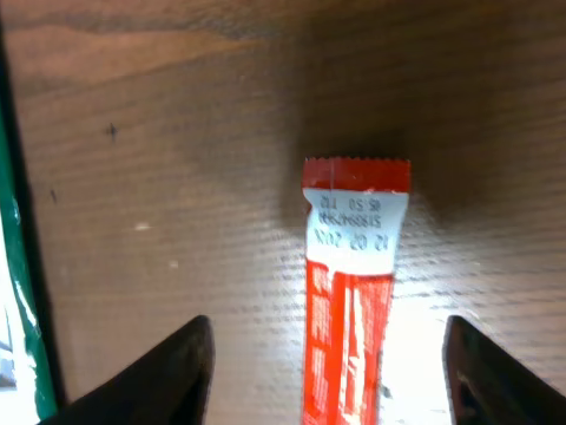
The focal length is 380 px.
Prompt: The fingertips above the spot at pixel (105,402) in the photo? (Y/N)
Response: Y

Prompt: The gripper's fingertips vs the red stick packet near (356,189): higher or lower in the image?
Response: lower

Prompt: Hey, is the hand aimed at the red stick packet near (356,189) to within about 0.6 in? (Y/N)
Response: N

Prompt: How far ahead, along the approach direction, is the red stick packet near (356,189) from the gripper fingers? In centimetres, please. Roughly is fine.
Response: 3 cm

